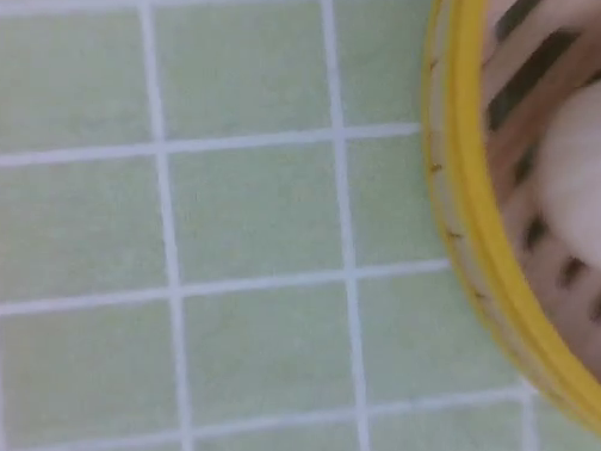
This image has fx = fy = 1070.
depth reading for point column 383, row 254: 31 cm
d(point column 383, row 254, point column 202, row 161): 6 cm
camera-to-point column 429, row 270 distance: 31 cm
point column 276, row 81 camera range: 31 cm
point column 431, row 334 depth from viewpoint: 31 cm
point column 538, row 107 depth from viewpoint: 28 cm
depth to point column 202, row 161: 31 cm
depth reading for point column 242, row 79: 31 cm
